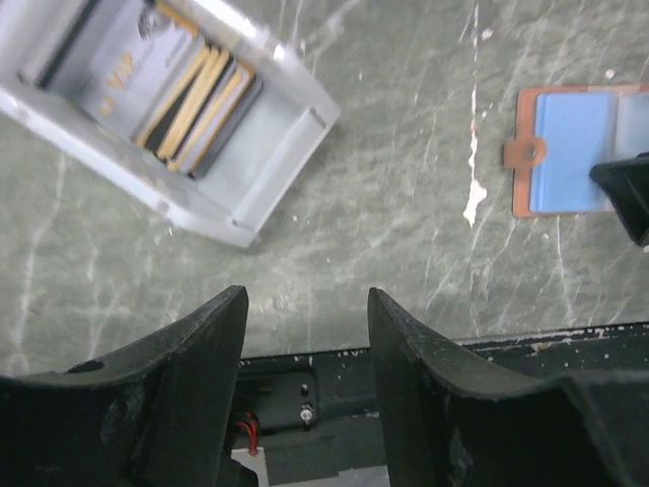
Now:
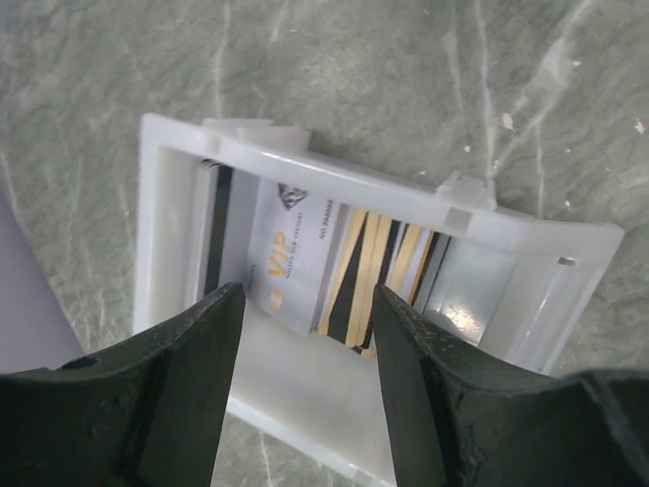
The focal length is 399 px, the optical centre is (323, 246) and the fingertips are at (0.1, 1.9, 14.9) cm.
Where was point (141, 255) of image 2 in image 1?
out of view
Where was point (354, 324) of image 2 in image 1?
[169, 140]
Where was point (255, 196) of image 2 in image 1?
[115, 17]
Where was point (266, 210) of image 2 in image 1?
[121, 31]
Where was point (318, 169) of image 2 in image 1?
out of view
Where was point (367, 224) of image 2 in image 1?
[205, 65]
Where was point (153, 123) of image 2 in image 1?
out of view
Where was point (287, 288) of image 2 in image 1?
[121, 100]
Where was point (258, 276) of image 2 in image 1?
[93, 84]
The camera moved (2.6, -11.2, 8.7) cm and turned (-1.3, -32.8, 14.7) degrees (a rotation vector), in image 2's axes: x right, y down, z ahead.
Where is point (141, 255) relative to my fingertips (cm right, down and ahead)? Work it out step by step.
Same point in image 1: out of view, so can't triangulate
Estimated depth ~ 17.2 cm
Right of the camera = (x - centre x) * depth / focal length = (141 - 323) * 17.2 / 399 = -7.8 cm
Down from the camera = (y - centre y) * depth / focal length = (255 - 246) * 17.2 / 399 = 0.4 cm
Offset = (right, down, depth) - fingertips = (-7.8, 0.4, 17.2) - (0.1, 1.9, 14.9) = (-7.9, -1.5, 2.3) cm
Between the fingers? no
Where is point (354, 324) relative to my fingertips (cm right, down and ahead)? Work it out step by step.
Same point in image 1: (169, 140)
Lens distortion: small
Without the rotation = (169, 140) rotated by (1.3, 32.8, -14.7) degrees = (381, 149)
Shift in y = 149 - 324 = -175 px
Pixels from centre = 149 - 246 = -97 px
Depth = (focal length * move down - pixels from centre * move ahead) / shift = (399 * (-11.2) - (-97) * 8.7) / (-175) = (-4468.8 - (-843.9)) / (-175) = -3624.9 / (-175) = 20.7 cm
Right of the camera = (x - centre x) * depth / focal length = (354 - 323) * 20.7 / 399 = 1.6 cm
Down from the camera = (y - centre y) * depth / focal length = (324 - 246) * 20.7 / 399 = 4.0 cm
Offset = (right, down, depth) - fingertips = (1.6, 4.0, 20.7) - (0.1, 1.9, 14.9) = (1.5, 2.1, 5.8) cm
Between the fingers? no
